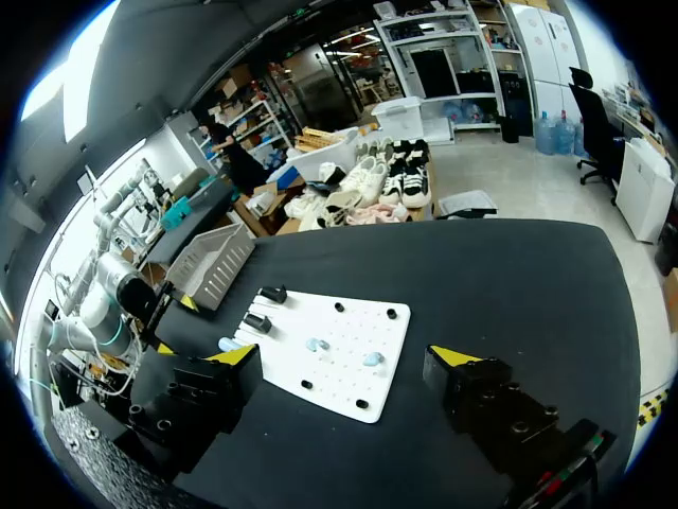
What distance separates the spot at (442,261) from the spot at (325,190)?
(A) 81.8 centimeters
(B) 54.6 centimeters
A
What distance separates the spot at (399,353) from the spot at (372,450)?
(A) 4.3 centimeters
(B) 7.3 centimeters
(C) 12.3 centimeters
C
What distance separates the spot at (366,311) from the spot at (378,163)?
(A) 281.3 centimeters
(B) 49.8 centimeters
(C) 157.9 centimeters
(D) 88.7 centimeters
D
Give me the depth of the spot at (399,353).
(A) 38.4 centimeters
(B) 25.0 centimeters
B
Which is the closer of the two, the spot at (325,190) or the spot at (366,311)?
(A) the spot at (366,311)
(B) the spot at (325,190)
A
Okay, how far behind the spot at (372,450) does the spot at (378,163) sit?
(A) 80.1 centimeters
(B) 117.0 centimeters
A
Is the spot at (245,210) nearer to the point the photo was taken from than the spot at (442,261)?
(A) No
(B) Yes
A
